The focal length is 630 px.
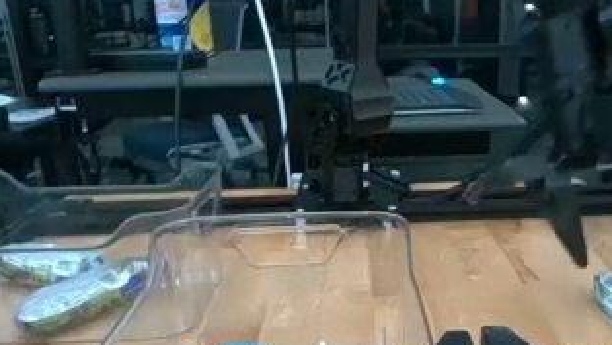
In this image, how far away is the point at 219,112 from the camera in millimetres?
1129

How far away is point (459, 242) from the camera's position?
67.5 cm

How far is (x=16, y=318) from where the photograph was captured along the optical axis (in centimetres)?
52.0

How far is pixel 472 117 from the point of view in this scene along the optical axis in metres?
1.07

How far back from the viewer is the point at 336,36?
2.325 feet

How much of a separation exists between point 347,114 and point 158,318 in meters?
0.35

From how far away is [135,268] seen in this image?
1.846ft

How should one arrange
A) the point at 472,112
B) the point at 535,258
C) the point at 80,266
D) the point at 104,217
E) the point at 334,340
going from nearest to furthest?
1. the point at 334,340
2. the point at 80,266
3. the point at 535,258
4. the point at 104,217
5. the point at 472,112

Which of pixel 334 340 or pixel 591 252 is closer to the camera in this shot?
pixel 334 340

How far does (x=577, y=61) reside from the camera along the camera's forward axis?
481 millimetres

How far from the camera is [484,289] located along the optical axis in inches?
21.90

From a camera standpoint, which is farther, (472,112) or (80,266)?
(472,112)

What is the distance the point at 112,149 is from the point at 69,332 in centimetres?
72.4

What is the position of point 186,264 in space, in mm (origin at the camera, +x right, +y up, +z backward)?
(-88, -70, -488)

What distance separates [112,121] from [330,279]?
27.51 inches

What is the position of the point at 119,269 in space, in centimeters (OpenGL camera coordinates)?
(-15.5, -8.4, -55.8)

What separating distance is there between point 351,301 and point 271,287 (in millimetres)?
73

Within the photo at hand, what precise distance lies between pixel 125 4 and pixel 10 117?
99.5 centimetres

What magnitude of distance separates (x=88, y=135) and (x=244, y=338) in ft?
2.57

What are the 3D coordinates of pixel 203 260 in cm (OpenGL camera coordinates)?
(-8.0, -7.1, -52.1)

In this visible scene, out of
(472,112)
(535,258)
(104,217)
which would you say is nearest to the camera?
(535,258)

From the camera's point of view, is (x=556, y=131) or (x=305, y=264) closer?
(x=556, y=131)

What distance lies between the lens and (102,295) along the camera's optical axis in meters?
0.54
